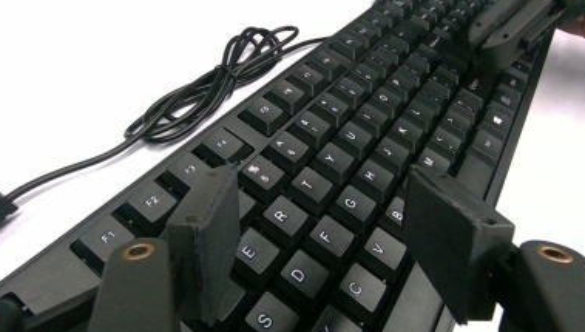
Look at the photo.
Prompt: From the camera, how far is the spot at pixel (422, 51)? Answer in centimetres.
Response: approx. 21.9 centimetres

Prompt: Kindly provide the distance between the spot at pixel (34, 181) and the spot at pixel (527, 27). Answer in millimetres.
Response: approx. 246 millimetres

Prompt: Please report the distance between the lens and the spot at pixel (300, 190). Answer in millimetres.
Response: approx. 136 millimetres

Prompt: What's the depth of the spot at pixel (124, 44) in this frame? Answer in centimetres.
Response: approx. 20.7 centimetres

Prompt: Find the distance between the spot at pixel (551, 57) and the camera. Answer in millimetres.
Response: approx. 284 millimetres

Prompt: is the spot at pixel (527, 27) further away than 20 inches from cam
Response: no

